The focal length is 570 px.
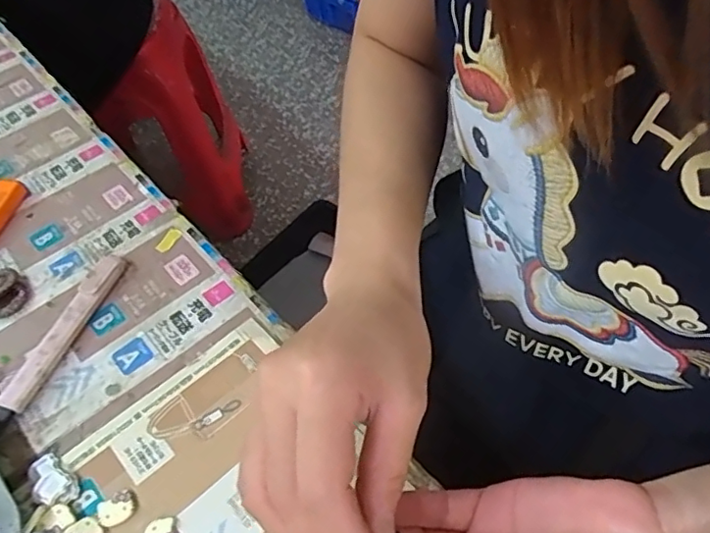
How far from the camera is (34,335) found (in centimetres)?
37.6

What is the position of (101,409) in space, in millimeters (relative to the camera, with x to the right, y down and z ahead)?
(-144, 83, 340)

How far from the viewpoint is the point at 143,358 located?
359 millimetres

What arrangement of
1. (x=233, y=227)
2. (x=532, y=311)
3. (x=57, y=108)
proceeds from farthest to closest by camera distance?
(x=233, y=227)
(x=57, y=108)
(x=532, y=311)

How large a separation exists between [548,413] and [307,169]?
126.4 cm

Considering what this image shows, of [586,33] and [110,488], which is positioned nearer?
[586,33]

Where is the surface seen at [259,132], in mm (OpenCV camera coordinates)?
(-262, -378, 1629)

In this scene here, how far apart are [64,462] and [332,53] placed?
172.1 cm

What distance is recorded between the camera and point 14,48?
0.581 metres

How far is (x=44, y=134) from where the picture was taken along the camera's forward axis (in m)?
0.496

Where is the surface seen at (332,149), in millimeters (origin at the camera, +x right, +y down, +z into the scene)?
(-55, -322, 1576)

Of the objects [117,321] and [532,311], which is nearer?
[532,311]

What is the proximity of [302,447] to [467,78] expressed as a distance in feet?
0.490

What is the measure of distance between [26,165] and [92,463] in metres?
0.275

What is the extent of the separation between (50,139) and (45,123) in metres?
0.027

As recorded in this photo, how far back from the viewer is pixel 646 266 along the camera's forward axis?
0.189m

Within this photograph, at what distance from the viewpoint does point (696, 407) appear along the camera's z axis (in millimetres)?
269

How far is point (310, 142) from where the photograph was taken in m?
1.595

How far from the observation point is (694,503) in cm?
19.9

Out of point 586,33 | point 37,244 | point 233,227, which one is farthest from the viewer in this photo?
point 233,227

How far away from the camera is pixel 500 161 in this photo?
0.727 ft

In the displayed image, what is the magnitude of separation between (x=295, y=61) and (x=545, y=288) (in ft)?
5.730

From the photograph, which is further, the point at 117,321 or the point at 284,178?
the point at 284,178
